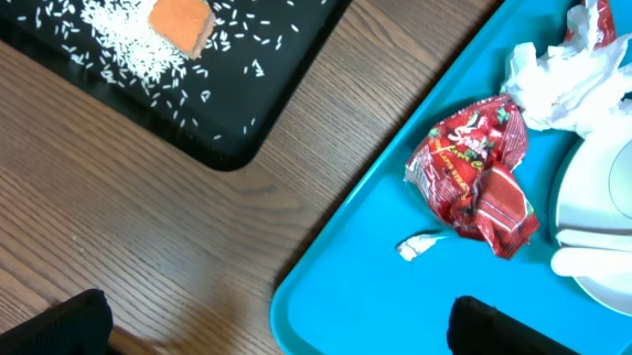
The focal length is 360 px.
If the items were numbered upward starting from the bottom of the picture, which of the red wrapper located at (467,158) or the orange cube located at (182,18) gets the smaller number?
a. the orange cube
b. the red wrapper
b. the red wrapper

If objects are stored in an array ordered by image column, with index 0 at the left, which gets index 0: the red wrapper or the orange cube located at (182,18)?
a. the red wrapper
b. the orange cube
b. the orange cube

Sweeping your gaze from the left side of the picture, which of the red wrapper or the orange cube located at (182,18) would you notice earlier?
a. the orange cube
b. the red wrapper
a. the orange cube

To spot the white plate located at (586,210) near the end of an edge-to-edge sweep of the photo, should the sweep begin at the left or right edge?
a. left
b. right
a. left

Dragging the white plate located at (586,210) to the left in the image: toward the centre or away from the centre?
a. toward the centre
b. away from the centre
a. toward the centre

